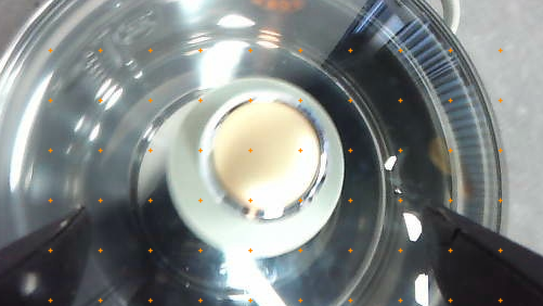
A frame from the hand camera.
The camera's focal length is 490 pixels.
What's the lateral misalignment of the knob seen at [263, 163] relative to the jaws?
right by 0.002 meters
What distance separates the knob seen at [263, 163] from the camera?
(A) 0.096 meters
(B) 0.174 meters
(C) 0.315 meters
(B) 0.174 meters
